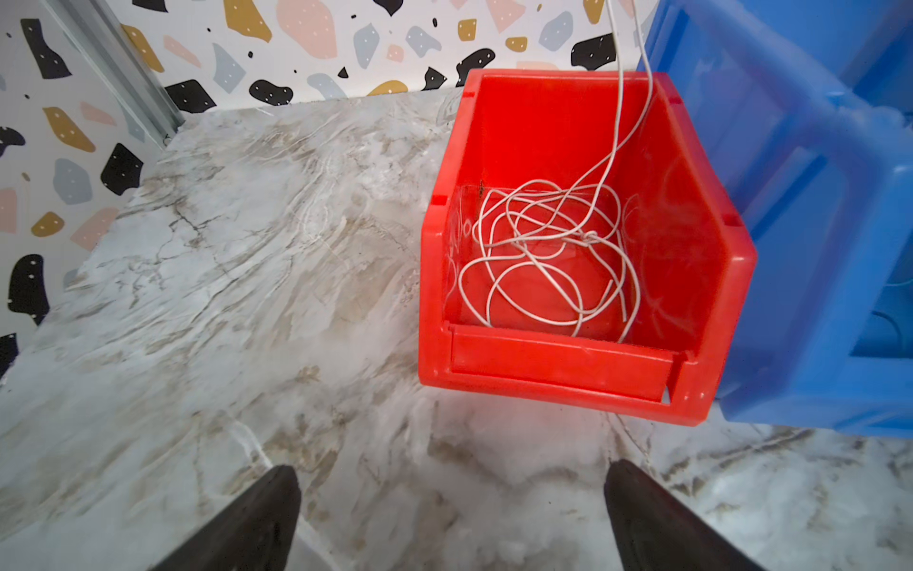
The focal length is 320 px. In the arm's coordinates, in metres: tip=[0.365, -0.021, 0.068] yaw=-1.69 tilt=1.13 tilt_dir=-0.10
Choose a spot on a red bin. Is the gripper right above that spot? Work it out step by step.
Red bin: at (558, 365)
Going straight down, the gripper lands at: (457, 506)
Error right in the picture ≈ 0.043 m
Error up in the picture ≈ 0.040 m
Picture right, in the arm's axes = (cos(yaw), sin(yaw)) = (cos(-1.69), sin(-1.69)) = (-0.119, -0.993)
Picture up, in the arm's axes = (-sin(yaw), cos(yaw)) = (0.993, -0.119)
Move = error right × picture right + error up × picture up = 0.043 × (-0.119, -0.993) + 0.040 × (0.993, -0.119) = (0.035, -0.047) m
Goal = tip + move = (0.365, -0.021) + (0.035, -0.047) = (0.400, -0.068) m
Distance to move = √(0.035² + (-0.047)²) = 0.059 m
Lined up (within 0.02 m)? 0.059 ≥ 0.02, so no
